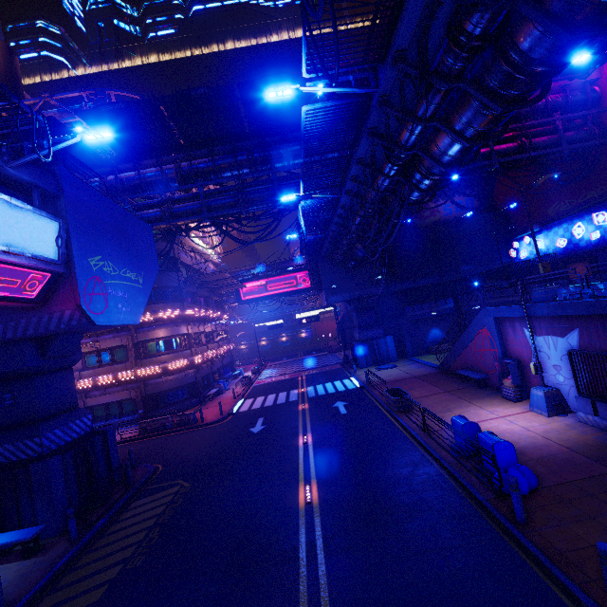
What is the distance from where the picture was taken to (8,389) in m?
12.2

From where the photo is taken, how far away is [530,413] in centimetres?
1341

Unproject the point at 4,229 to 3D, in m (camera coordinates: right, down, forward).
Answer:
(-8.51, -2.09, 8.63)

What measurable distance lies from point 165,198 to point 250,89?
9237 millimetres

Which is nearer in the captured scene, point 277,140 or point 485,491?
point 485,491

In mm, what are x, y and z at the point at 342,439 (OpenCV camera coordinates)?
(1950, 6744, 15039)

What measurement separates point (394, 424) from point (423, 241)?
22.6 m

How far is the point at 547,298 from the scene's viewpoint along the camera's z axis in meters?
13.7

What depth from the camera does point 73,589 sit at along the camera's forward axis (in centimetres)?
852

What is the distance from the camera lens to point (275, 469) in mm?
13344

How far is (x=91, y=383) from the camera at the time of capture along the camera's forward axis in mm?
25953

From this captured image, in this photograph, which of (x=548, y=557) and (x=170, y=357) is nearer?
(x=548, y=557)

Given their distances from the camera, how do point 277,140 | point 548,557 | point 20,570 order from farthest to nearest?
point 277,140
point 20,570
point 548,557

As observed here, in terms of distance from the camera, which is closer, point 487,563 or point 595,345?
point 487,563

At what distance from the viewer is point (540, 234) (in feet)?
91.2

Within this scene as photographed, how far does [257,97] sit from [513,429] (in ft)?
68.7

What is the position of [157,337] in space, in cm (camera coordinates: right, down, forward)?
(-1309, 303, 2728)

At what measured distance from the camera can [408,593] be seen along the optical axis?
6.47 meters

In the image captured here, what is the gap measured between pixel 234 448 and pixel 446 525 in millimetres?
11695

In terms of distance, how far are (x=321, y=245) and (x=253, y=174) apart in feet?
30.9

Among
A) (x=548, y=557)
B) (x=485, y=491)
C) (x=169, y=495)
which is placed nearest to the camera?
(x=548, y=557)

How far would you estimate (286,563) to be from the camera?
7922 mm

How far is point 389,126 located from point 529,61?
171 inches
